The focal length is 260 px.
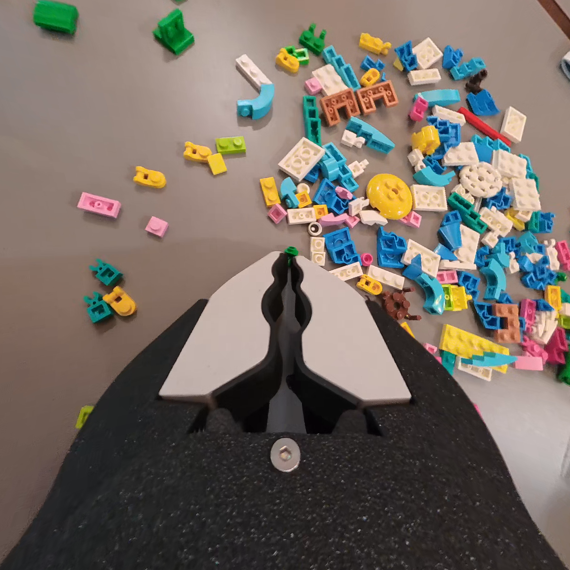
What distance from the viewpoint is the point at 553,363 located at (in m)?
0.170

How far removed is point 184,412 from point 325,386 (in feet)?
0.113

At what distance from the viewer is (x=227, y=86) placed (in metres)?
0.150

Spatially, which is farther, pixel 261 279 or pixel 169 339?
pixel 261 279

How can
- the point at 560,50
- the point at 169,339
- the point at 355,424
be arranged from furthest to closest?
the point at 560,50
the point at 169,339
the point at 355,424

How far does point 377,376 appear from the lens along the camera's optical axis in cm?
6.9

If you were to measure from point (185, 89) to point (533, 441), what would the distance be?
30.1cm

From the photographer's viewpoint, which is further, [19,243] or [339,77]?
[339,77]

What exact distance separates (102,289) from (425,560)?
0.472ft

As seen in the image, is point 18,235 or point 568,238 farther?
point 568,238

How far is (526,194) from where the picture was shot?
0.570 feet

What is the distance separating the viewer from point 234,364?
72mm

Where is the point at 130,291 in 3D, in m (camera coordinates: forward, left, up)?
(0.127, 0.076, -0.003)

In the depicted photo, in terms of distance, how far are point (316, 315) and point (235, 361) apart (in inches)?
1.23

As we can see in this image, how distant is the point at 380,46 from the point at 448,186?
0.107 metres

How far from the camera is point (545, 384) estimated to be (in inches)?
6.71

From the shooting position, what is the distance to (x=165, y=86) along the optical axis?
0.468 ft

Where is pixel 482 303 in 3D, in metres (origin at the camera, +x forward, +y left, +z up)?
(0.162, -0.126, -0.012)

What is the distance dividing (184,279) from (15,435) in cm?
9.3

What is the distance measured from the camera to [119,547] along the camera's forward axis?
0.040 metres

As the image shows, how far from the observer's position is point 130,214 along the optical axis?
0.131m

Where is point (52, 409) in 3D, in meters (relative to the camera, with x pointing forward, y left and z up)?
(0.116, 0.102, -0.054)

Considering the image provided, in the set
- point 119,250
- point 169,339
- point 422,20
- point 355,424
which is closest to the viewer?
point 355,424
